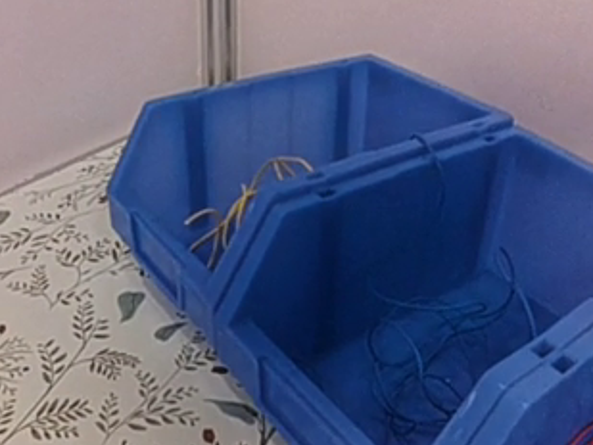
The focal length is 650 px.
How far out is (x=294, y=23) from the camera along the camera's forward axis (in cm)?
67.0

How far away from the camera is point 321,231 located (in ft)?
1.124

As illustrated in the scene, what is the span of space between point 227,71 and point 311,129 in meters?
0.270

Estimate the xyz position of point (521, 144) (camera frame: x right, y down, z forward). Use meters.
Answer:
(0.149, -0.052, 0.417)

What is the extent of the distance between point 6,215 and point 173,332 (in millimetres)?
208

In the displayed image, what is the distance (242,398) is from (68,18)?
398mm

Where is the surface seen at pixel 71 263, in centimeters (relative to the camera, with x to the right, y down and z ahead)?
(-16.4, 3.0, 46.0)

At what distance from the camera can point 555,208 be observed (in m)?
0.406

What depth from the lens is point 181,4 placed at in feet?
2.211

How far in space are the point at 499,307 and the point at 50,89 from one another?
0.438 metres

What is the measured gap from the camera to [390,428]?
34.4 centimetres

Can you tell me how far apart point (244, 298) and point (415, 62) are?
357 millimetres

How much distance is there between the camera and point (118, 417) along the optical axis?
13.53 inches

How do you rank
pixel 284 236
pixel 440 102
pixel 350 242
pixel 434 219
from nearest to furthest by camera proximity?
1. pixel 284 236
2. pixel 350 242
3. pixel 434 219
4. pixel 440 102

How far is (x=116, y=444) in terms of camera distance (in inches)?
12.95

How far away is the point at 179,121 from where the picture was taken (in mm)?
438

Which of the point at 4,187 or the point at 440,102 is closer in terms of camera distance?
the point at 440,102

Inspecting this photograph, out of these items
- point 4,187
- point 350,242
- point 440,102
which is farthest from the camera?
point 4,187

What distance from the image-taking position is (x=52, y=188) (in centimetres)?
54.9

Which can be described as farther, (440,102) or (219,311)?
(440,102)

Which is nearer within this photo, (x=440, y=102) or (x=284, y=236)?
(x=284, y=236)

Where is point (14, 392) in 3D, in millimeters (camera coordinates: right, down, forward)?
(-165, 100, 352)

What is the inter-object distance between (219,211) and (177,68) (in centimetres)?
27.8
